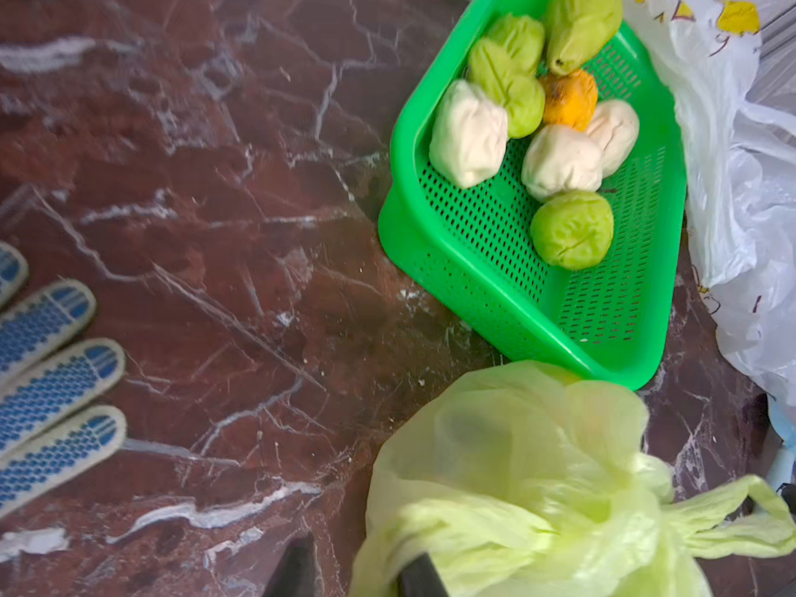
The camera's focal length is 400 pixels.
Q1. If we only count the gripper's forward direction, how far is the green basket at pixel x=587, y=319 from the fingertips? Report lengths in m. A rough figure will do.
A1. Approximately 0.27 m.

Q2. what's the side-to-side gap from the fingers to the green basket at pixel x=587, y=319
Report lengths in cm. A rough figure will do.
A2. 22 cm right, more or less.

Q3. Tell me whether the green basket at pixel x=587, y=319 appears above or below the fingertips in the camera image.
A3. In the camera image, the green basket at pixel x=587, y=319 is above the fingertips.

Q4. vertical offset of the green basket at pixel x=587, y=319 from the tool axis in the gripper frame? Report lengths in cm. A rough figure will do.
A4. Shift 7 cm down.

